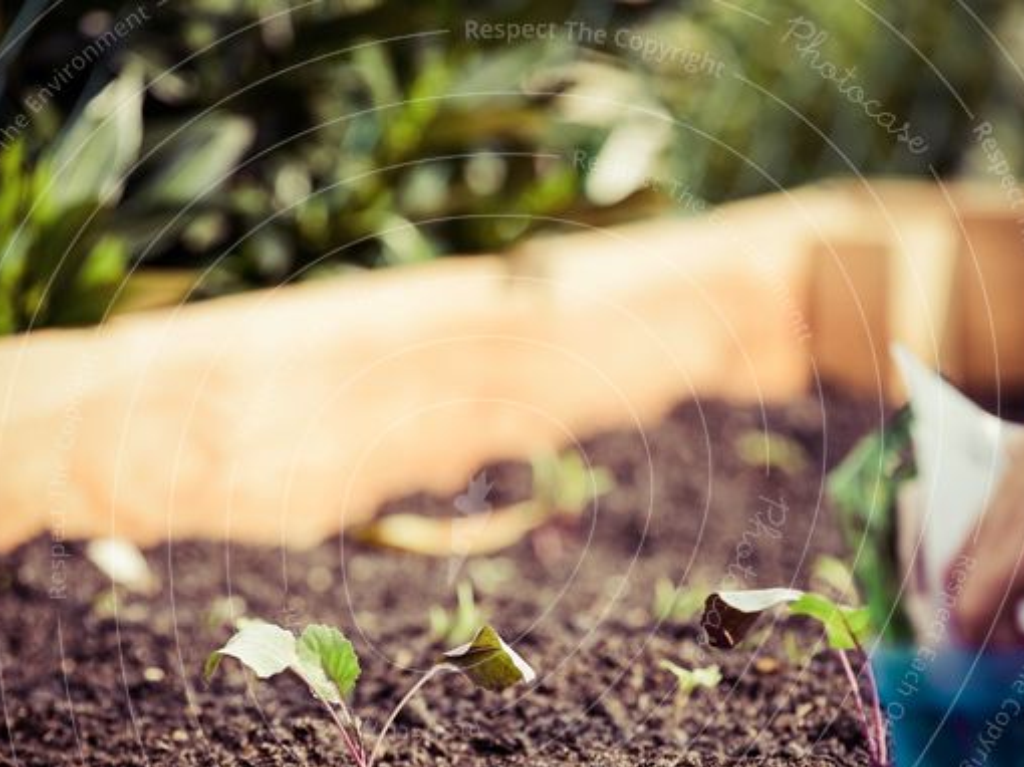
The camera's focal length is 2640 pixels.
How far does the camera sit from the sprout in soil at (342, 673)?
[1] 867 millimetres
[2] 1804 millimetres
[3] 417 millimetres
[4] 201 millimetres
1
